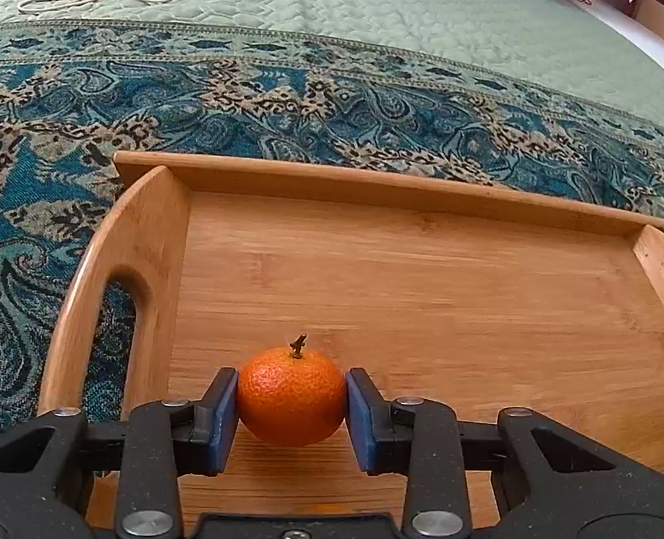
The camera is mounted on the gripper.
[request] Can you tell how far the wooden tray at (x=365, y=188) is from the camera in centimetres? Number only.
[reply] 26.5
